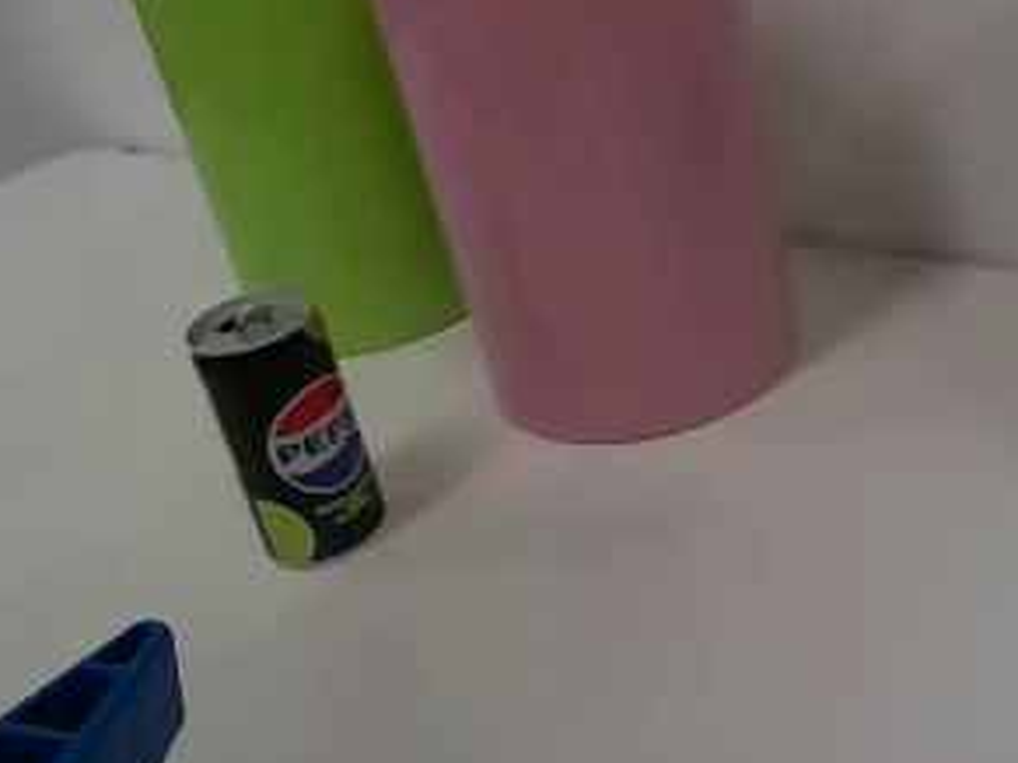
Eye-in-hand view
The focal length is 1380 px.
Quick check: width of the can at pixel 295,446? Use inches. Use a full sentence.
Edge to edge, the can at pixel 295,446 spans 1.9 inches.
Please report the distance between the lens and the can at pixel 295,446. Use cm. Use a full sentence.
The z-distance from the camera to the can at pixel 295,446 is 53.5 centimetres.
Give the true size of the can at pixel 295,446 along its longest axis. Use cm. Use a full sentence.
The longest measurement of the can at pixel 295,446 is around 11.3 centimetres.
